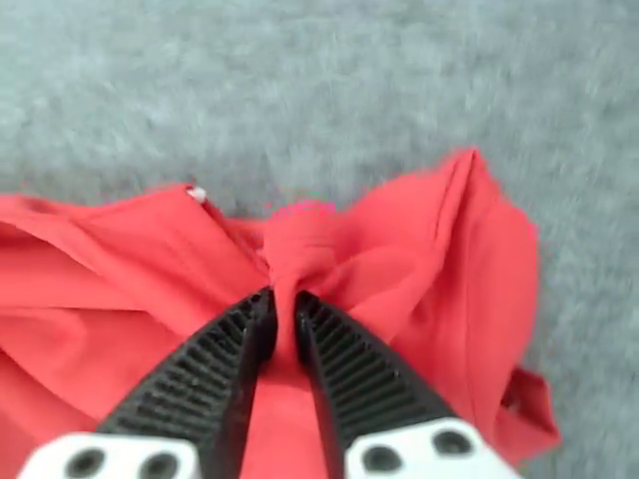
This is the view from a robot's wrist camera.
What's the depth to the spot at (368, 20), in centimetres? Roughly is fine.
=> approx. 17 cm
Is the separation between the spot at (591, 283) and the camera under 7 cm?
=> no
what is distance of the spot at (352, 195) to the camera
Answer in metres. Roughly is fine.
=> approx. 0.18 m
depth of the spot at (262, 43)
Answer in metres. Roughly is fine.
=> approx. 0.17 m
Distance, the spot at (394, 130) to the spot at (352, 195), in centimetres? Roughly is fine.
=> approx. 3 cm
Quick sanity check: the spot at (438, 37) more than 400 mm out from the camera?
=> no
